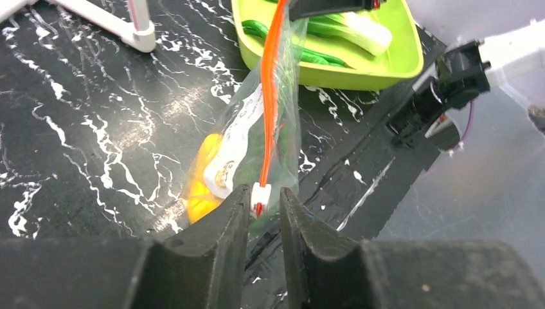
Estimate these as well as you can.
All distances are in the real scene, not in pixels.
A straight line from pixel 314,24 to pixel 146,142 would be 15.0 inches long.
The distance separating pixel 224,208 and pixel 372,205 is roughly 16.1 inches.
The camera sees pixel 314,24 at a depth of 21.1 inches.
From the camera's viewpoint, the farther of pixel 204,242 and pixel 146,142 is pixel 146,142.
